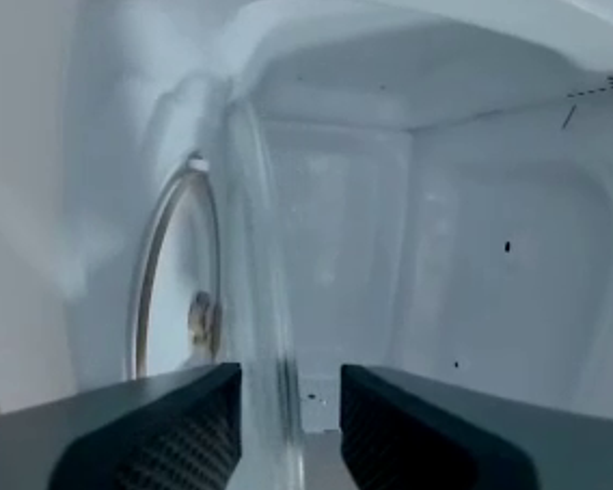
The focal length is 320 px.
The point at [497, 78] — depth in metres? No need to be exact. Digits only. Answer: 0.13
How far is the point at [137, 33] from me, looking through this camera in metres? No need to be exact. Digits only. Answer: 0.07
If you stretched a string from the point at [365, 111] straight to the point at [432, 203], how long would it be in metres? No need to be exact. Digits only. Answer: 0.10
